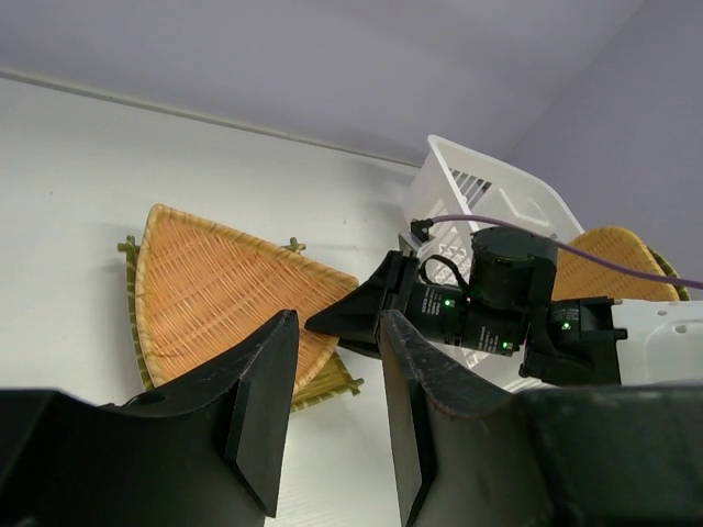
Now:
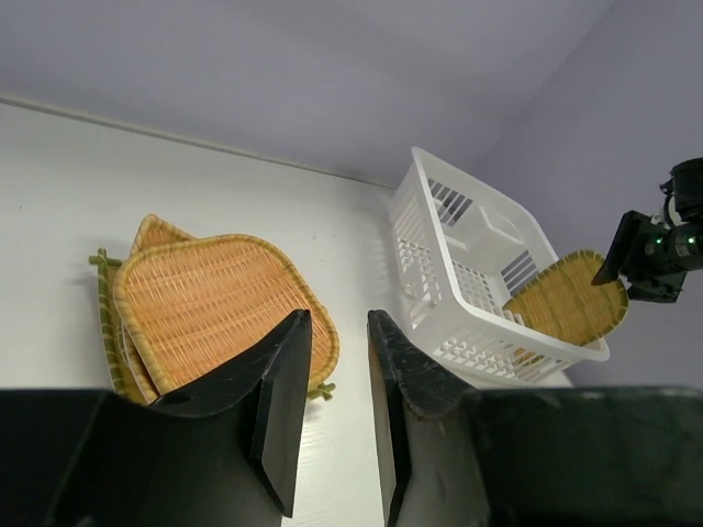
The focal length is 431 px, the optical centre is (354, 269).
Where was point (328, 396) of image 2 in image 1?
[356, 392]
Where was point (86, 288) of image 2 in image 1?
[116, 275]
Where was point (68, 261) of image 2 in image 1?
[97, 249]
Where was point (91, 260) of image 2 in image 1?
[120, 248]
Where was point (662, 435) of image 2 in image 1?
on the gripper
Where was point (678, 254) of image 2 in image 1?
out of view
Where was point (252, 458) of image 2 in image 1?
on the gripper
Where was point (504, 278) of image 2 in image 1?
hidden
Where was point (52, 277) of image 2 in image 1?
[81, 265]
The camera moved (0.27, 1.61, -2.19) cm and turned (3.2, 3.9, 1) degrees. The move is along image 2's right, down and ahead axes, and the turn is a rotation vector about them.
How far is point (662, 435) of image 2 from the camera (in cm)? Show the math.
Same point in image 1: it moves with the camera, so can't triangulate
Depth by eye ≈ 3.1 cm
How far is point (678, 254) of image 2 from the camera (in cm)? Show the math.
Same point in image 1: out of view, so can't triangulate
Depth by eye ≈ 49.3 cm
